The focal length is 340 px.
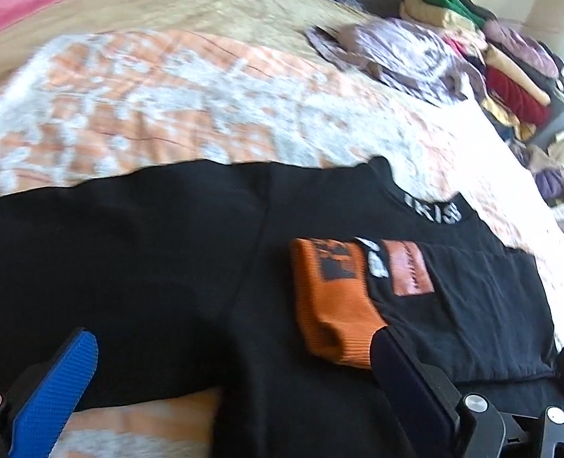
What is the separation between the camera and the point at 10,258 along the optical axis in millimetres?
139

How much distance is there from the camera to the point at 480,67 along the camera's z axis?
1.342m

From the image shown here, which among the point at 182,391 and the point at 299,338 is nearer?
the point at 182,391

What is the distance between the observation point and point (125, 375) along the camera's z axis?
135 mm

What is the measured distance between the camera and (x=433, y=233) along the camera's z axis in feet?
0.991

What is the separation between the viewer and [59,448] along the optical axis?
10.5 centimetres

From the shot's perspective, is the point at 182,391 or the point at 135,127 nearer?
the point at 182,391

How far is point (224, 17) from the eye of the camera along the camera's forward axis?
0.594 meters

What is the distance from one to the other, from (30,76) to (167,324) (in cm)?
30.7

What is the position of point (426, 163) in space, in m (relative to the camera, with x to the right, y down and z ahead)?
(0.198, -0.088, 0.423)

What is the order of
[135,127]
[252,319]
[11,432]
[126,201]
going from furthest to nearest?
1. [135,127]
2. [126,201]
3. [252,319]
4. [11,432]

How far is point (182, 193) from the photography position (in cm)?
20.7

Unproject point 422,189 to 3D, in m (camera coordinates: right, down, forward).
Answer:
(0.168, -0.047, 0.378)

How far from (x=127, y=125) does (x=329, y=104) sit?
0.871 feet

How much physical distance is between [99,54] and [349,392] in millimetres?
394

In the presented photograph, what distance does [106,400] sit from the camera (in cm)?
12.8

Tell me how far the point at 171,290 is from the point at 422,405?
5.10 inches

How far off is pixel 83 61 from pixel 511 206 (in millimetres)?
662

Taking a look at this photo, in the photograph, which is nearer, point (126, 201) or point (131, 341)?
point (131, 341)

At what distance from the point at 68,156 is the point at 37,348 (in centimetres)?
14.9

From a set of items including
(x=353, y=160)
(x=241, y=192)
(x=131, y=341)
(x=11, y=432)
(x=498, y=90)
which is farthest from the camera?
(x=498, y=90)

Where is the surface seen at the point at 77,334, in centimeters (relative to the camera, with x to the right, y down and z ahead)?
(-6.4, 3.4, 8.9)

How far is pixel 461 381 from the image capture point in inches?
7.93
